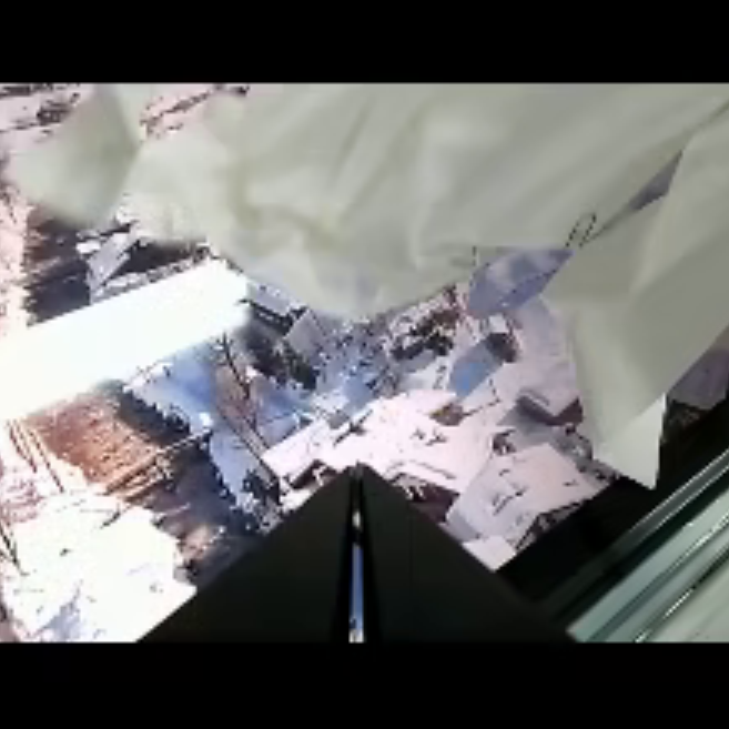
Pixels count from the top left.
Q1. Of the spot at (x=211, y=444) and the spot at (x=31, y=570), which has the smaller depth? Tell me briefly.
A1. It looks like the spot at (x=31, y=570) is nearer.

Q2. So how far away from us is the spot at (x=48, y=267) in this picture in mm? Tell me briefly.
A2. Its depth is about 500 mm.

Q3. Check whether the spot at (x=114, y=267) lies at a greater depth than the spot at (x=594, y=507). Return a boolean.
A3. False

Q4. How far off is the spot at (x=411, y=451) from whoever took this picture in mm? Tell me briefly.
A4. 548 mm.

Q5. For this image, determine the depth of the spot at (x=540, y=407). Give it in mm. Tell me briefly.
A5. 610 mm from the camera.

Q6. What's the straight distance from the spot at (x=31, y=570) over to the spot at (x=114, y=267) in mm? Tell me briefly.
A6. Just about 198 mm.

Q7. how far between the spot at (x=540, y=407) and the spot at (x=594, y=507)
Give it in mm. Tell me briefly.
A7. I'd say 96 mm.

